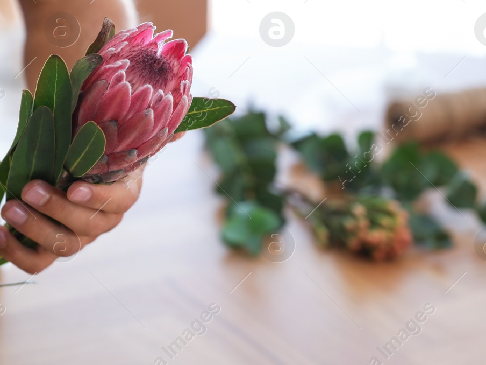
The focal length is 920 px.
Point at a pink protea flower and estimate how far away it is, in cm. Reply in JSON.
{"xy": [135, 97], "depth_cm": 50.3}
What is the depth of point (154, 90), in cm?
50.2
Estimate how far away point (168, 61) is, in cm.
50.8
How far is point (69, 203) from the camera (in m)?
0.56
